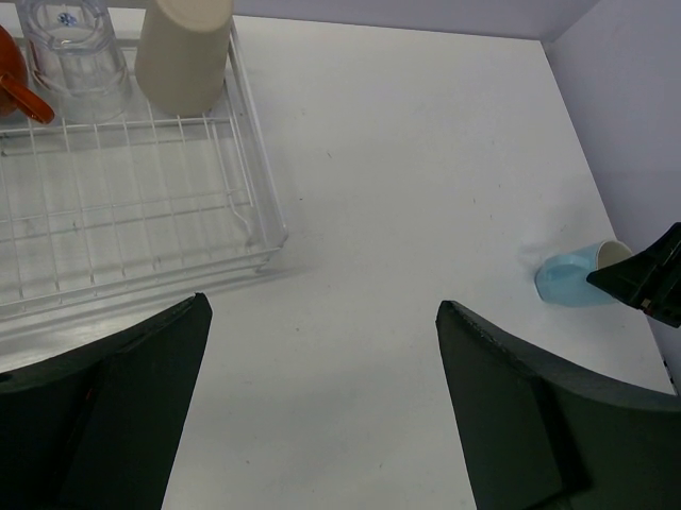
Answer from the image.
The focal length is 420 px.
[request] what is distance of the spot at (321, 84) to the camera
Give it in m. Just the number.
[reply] 0.568
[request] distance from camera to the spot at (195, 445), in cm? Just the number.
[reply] 40.2
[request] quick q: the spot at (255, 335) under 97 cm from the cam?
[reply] Yes.
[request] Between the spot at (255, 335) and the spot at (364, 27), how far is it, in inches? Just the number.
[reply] 19.0
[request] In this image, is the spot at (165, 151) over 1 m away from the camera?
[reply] No.
